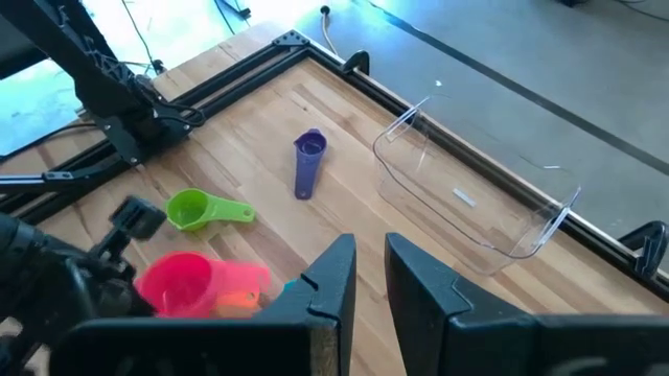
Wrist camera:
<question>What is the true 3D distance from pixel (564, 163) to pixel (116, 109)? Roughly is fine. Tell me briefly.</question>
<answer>Looks like 184 centimeters.</answer>
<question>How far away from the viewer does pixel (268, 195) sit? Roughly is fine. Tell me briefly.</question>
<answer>Roughly 57 centimeters.</answer>
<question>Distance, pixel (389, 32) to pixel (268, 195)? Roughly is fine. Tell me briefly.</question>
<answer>About 204 centimeters.</answer>
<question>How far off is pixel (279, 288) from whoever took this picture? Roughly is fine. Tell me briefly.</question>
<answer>49 centimeters, roughly.</answer>
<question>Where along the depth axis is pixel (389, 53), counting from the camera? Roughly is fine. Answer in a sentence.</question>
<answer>It's 214 centimeters away.</answer>
